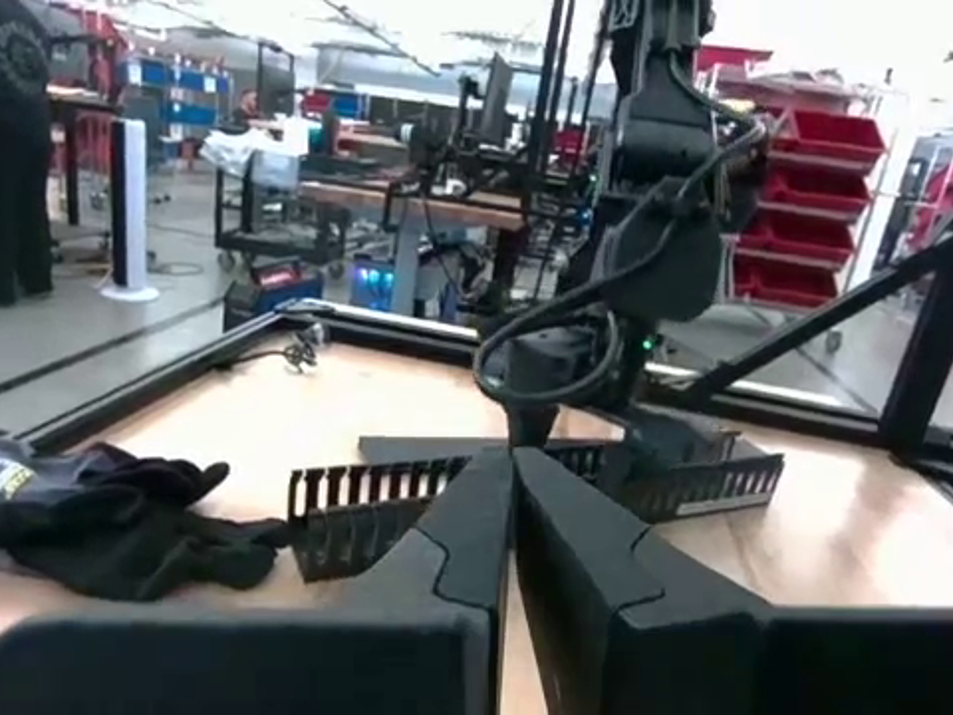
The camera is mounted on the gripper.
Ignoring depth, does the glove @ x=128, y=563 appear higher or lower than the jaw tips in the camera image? lower
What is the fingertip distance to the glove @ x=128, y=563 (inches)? approximately 12.1 inches
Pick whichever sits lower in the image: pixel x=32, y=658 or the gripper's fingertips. pixel x=32, y=658
